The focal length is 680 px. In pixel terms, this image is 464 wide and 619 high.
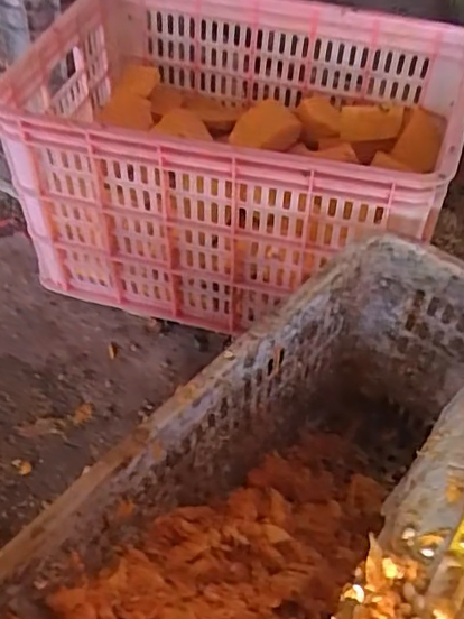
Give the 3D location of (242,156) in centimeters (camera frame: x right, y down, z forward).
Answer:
(1.0, -15.1, 69.5)

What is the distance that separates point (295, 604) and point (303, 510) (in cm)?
16.4

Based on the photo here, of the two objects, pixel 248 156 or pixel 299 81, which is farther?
pixel 299 81

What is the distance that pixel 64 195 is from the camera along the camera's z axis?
82.6 centimetres

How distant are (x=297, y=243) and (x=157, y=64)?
1.382ft

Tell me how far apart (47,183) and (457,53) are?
0.513m

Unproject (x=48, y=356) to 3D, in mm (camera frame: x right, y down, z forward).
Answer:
(-262, 67, 968)

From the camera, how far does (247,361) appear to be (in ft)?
1.957

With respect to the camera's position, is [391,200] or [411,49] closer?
[391,200]

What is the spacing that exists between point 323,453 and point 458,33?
1.682 feet

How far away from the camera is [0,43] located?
992mm

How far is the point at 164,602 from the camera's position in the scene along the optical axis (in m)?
0.547

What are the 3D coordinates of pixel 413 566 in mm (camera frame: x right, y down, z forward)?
(118, 167, 436)

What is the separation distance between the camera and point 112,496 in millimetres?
532

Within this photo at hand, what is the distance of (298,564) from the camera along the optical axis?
1.989 ft

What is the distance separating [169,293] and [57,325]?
209 mm

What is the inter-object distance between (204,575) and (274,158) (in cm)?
40.6

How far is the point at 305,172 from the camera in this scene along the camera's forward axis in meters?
0.694

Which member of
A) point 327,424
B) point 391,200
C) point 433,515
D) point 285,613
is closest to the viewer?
point 433,515

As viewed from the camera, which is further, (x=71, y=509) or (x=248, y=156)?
(x=248, y=156)

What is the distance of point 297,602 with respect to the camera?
577 millimetres

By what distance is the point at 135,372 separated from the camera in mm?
943

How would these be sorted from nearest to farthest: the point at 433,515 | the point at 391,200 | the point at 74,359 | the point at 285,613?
1. the point at 433,515
2. the point at 285,613
3. the point at 391,200
4. the point at 74,359
